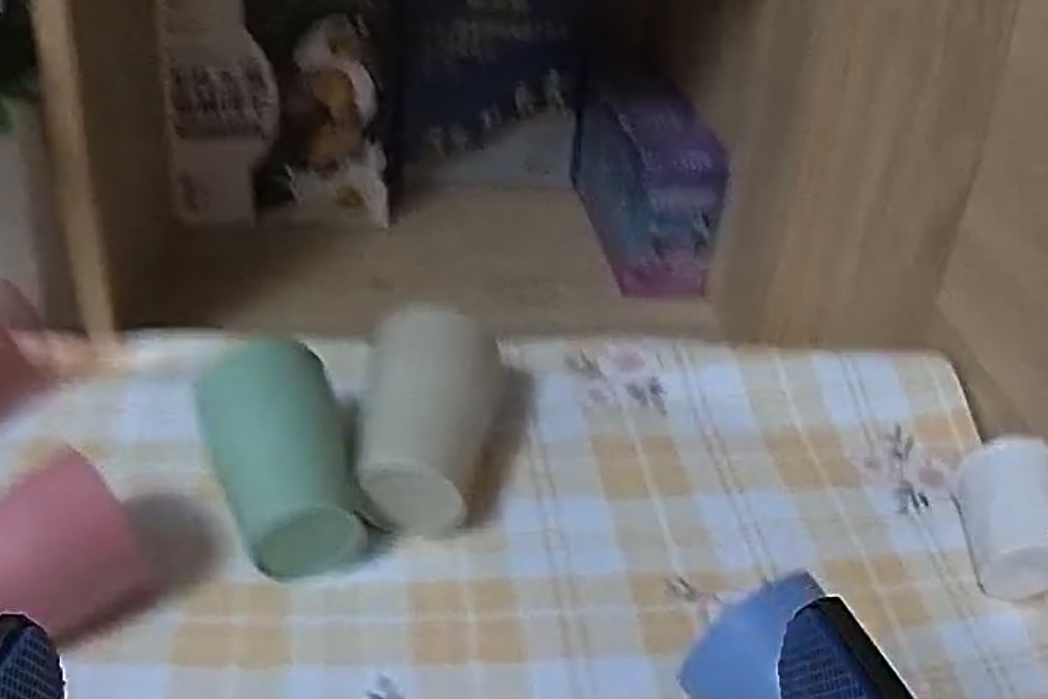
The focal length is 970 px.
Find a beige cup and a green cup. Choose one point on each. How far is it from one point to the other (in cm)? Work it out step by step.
Beige cup: at (431, 377), depth ≈ 48.1 cm
Green cup: at (274, 426), depth ≈ 44.7 cm
Offset in the image plane ≈ 7.7 cm
Depth offset = 48.1 − 44.7 = 3.4 cm
Distance = √(offset in the image plane² + depth offset²) = √(7.7² + 3.4²) = 8.4 cm
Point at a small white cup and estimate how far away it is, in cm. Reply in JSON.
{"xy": [1007, 490], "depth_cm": 43.0}
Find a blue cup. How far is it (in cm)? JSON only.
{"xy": [728, 668], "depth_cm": 34.9}
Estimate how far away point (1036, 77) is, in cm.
45.9
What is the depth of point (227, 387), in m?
0.468
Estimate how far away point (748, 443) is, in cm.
53.4
